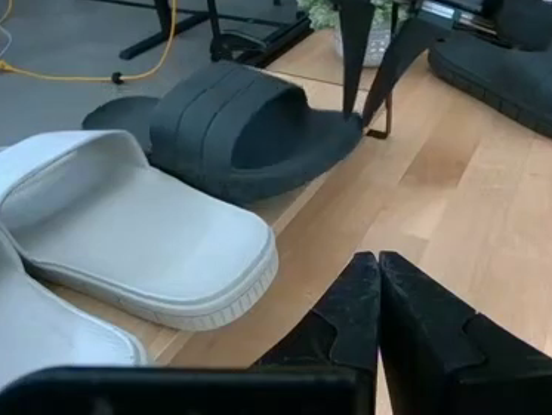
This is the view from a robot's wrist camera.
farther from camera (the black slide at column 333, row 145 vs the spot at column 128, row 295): the black slide at column 333, row 145
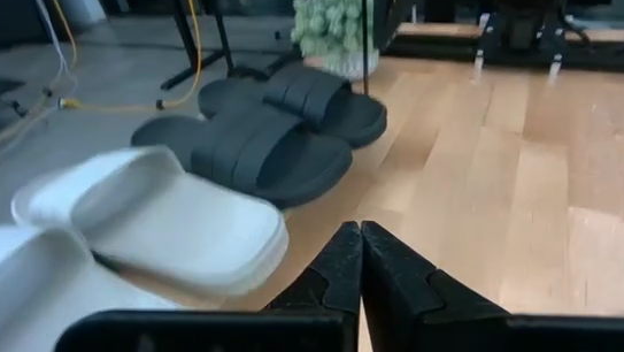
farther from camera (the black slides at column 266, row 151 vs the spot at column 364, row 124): the spot at column 364, row 124
